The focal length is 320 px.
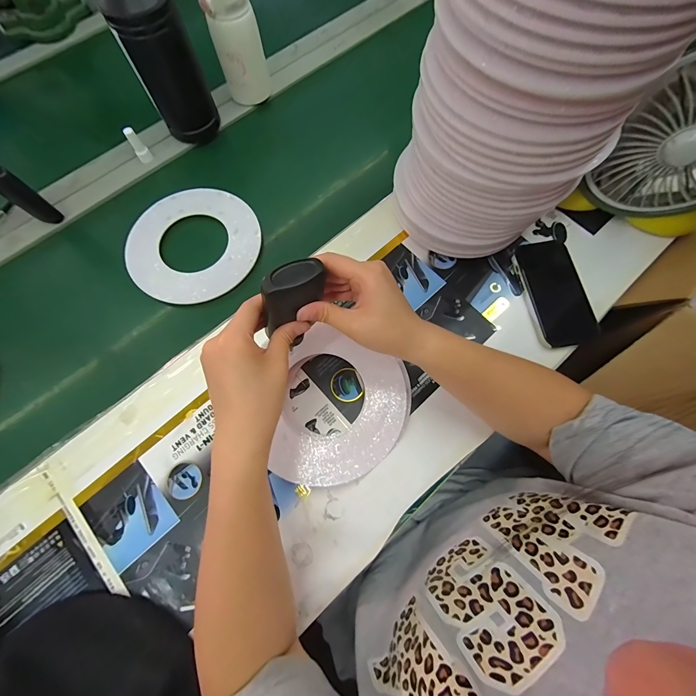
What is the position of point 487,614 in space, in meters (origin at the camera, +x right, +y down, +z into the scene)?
(0.108, 0.207, 0.248)

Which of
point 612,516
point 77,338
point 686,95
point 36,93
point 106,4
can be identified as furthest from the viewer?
point 36,93

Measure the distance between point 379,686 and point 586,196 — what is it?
2.022 feet

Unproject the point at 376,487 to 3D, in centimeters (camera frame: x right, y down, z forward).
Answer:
(3.3, 16.5, 37.8)

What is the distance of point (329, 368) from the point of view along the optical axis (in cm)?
41.9

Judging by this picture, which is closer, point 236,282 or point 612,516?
point 612,516

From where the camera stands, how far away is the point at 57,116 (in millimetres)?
786

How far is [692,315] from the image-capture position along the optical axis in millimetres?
373

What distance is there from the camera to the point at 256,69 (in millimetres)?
519

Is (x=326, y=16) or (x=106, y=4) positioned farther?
(x=326, y=16)

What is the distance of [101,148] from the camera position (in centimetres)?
89.0

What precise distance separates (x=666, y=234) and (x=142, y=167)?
82.4 cm

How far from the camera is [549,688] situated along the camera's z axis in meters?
0.201

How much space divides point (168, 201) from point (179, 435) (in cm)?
35.3

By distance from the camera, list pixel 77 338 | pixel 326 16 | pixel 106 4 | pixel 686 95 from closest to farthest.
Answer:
1. pixel 686 95
2. pixel 106 4
3. pixel 77 338
4. pixel 326 16

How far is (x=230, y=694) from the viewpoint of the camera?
0.810 feet

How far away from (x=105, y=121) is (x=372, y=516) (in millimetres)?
1150

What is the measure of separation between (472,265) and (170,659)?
0.579 m

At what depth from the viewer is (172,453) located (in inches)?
15.17

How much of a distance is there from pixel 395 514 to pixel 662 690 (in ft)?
0.746

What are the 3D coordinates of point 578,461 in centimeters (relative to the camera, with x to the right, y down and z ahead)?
(22.6, 11.1, 31.3)

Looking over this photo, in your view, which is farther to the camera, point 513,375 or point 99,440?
point 99,440

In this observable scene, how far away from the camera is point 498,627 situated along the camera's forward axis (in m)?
0.239
